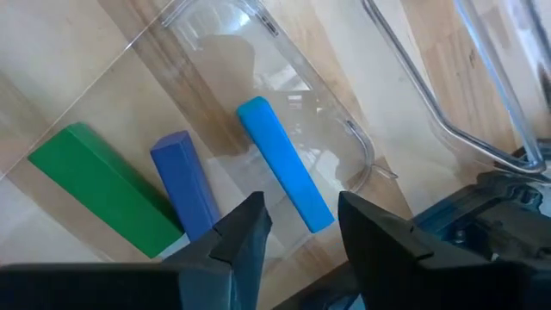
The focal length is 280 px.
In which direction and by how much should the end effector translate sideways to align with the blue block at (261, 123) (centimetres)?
Maybe 2.0 cm to the left.
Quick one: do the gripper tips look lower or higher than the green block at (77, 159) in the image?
In the image, the gripper tips appear lower than the green block at (77, 159).
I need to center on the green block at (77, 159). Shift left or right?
Pretty sure it's left.
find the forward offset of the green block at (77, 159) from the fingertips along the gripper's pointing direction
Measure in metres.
It's 0.021 m.
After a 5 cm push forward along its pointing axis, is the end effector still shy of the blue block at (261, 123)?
No
